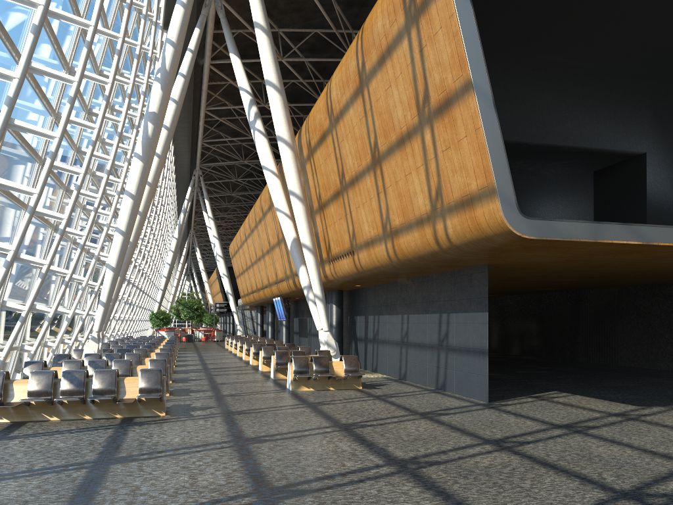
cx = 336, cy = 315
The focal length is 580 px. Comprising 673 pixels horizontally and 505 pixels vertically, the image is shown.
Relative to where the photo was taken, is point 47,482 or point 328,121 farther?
point 328,121

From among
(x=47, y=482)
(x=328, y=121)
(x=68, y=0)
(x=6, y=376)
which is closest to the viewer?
(x=47, y=482)

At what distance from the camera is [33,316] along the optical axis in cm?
1630

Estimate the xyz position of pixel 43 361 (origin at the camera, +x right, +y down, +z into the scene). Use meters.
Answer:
(-6.75, 1.06, 13.35)

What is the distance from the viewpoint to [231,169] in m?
59.0

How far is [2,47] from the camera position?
9.70m

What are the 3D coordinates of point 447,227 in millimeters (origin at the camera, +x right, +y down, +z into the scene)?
(1996, -1578, 10444)

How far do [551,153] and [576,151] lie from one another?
0.67 meters

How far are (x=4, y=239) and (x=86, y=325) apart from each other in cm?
1403

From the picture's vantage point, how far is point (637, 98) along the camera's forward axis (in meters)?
16.4

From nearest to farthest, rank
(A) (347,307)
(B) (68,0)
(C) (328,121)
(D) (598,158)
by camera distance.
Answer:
(B) (68,0) → (C) (328,121) → (D) (598,158) → (A) (347,307)

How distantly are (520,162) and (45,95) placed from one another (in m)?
12.8

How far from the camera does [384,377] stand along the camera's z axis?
1833 centimetres

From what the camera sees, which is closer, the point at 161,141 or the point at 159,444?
the point at 159,444

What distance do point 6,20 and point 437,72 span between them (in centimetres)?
715

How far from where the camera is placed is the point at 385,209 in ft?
42.7

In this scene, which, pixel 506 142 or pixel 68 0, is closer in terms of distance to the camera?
pixel 68 0

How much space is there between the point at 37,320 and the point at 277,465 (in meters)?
12.6

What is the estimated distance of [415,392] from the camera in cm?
1444

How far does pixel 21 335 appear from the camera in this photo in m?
15.4

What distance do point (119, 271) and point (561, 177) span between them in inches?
556

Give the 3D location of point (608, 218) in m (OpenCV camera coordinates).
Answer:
(8.42, -3.00, 17.96)

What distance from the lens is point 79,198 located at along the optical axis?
1790 cm
